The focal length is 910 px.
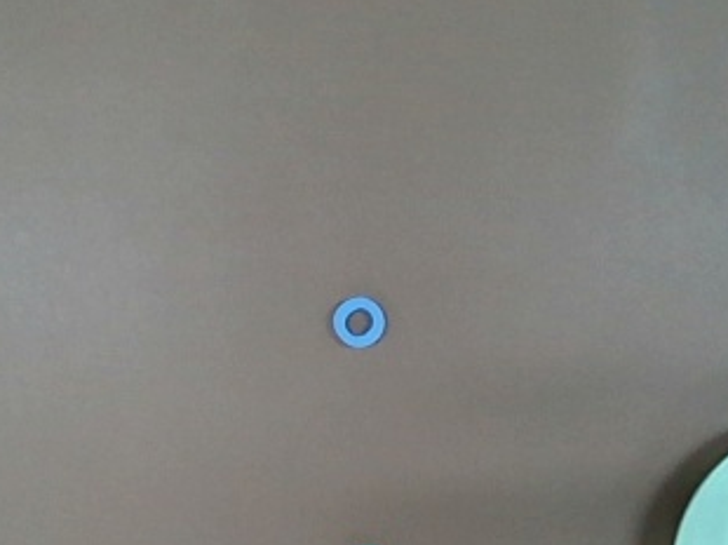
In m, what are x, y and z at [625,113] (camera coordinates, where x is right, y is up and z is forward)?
(0.167, 0.100, 0.627)

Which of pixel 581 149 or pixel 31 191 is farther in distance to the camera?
pixel 581 149

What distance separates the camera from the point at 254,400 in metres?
0.593

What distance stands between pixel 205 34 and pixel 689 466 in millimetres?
427

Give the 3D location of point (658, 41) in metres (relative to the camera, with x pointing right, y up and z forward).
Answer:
(0.187, 0.147, 0.631)

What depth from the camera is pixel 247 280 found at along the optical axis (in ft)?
1.954

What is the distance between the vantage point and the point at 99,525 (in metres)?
0.577

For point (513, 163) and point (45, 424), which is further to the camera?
point (513, 163)

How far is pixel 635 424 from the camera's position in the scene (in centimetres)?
61.9

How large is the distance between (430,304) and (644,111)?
186mm

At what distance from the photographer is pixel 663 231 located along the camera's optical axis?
2.054ft

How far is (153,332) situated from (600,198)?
11.98 inches

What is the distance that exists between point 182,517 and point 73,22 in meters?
0.331

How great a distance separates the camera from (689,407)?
2.043 feet

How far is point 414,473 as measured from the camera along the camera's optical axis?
0.602m

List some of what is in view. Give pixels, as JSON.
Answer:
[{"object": "ring letter", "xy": [360, 323]}]

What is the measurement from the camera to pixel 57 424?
0.577m
